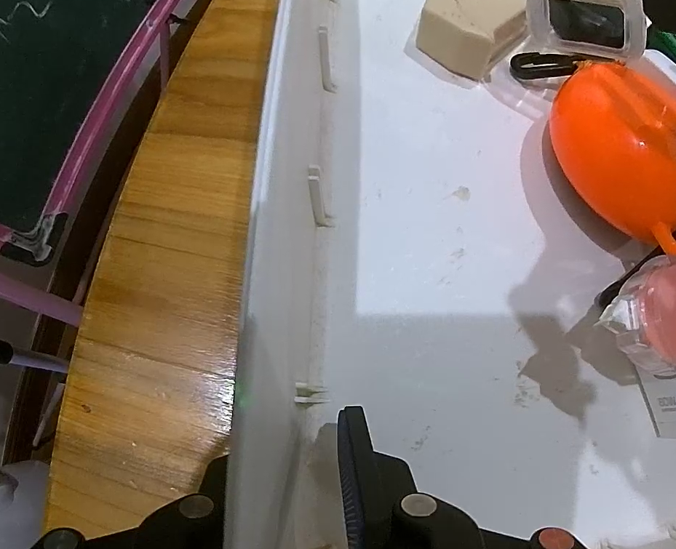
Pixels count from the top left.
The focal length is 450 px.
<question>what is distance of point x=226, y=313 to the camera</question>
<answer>15 cm.</answer>
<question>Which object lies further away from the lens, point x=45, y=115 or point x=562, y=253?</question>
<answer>Point x=45, y=115.</answer>
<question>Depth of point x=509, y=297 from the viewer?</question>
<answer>15 cm.</answer>
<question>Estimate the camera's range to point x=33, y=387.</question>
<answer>68 cm.</answer>
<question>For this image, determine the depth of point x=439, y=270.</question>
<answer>15 cm.</answer>
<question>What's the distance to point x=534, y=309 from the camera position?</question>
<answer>15 cm.</answer>
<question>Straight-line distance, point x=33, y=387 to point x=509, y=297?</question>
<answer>84 cm.</answer>
